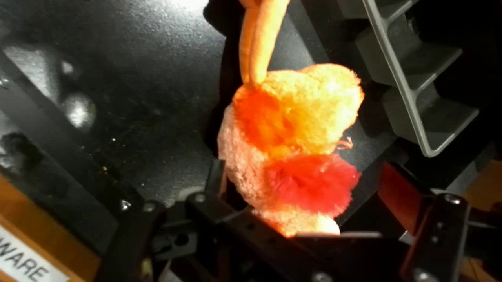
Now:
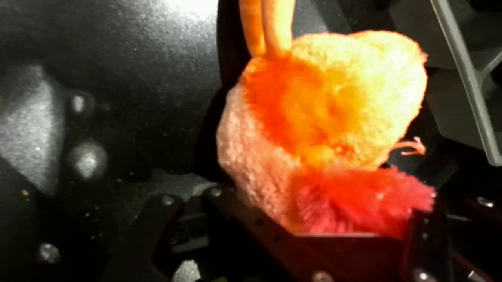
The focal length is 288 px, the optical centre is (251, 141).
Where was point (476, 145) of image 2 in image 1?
[415, 142]
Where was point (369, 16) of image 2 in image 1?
[341, 46]
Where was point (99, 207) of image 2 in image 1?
[149, 181]
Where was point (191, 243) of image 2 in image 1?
on the gripper
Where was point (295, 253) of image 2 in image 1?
on the gripper
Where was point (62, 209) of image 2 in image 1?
[125, 181]
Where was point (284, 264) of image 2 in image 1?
on the gripper
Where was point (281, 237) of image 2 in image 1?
on the gripper
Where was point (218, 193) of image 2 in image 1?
on the gripper
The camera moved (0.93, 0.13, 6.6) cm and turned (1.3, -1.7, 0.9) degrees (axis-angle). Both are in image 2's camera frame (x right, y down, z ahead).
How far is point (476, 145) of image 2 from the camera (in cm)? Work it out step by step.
Match in image 1: (415, 142)
Lens distortion: small
With the camera's turn undone = (415, 142) rotated by (-1.3, 1.7, -0.9) degrees = (427, 146)
Disparity in x = 427 - 476 = -49 px
Pixels from centre = 427 - 251 = 176 px
Depth = (focal length × move right - pixels from centre × move ahead) / disparity = (288 × 0.93 - 176 × 6.6) / (-49) = (267.84 - 1161.6) / (-49) = -893.76 / (-49) = 18.2 cm
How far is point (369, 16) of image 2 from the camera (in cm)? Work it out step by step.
Match in image 1: (341, 46)
Lens distortion: small
With the camera's turn undone = (341, 46) rotated by (-1.3, 1.7, -0.9) degrees = (348, 51)
Disparity in y = 51 - 16 = 35 px
Pixels from centre = 51 - 141 = -90 px
Depth = (focal length × move down - pixels from centre × move ahead) / disparity = (288 × 0.13 - (-90) × 6.6) / 35 = (37.44 - (-594)) / 35 = 631.44 / 35 = 18.0 cm
